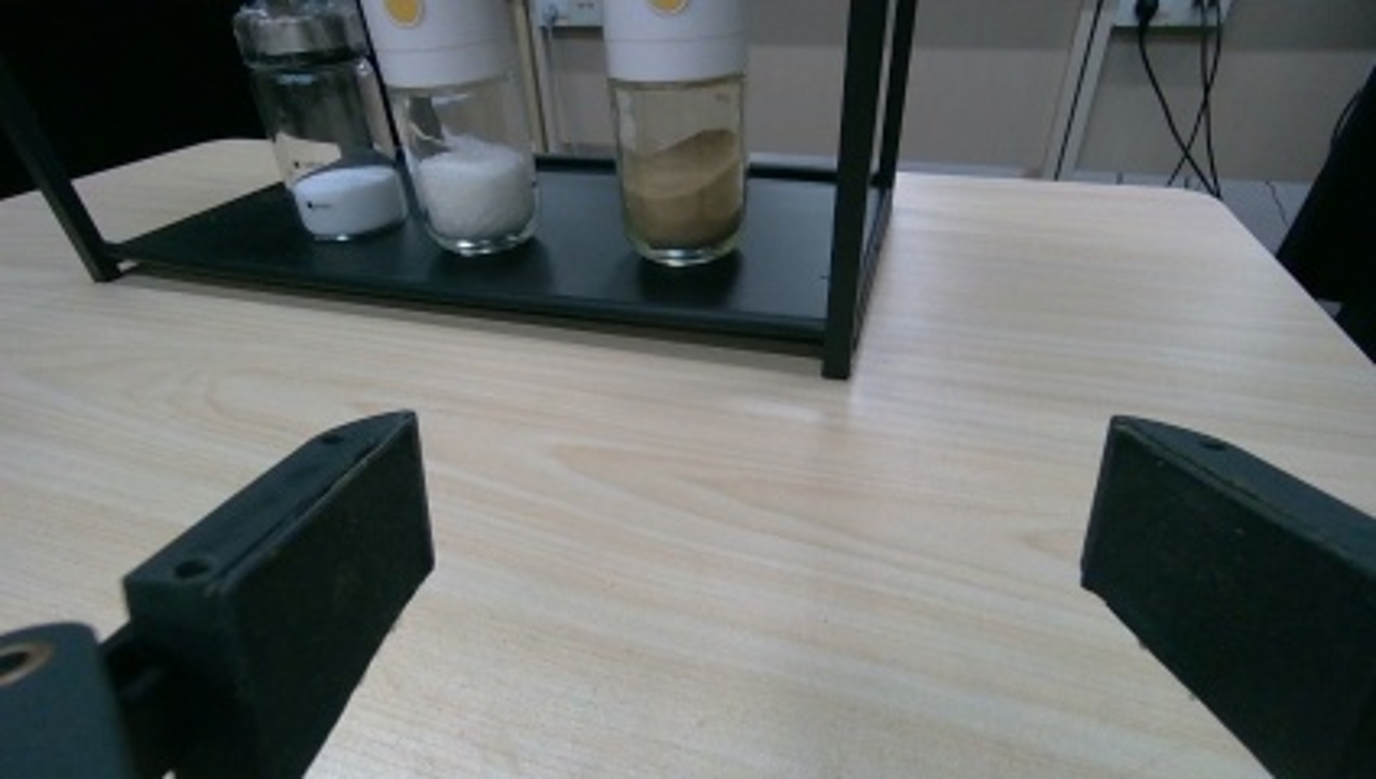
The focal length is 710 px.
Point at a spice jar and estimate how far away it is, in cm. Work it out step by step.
Pixel: (442, 40)
Opposite edges: (399, 132), (524, 109)
Span in the image = sqrt((524 - 399)^2 + (132 - 109)^2) = 127 px
Actual span ≈ 5.7 cm
Depth = focal length * actual span / span in the image = 710 * 5.7 / 127 = 31.9 cm
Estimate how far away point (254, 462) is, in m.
0.236
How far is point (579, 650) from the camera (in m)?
0.170
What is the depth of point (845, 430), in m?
0.239
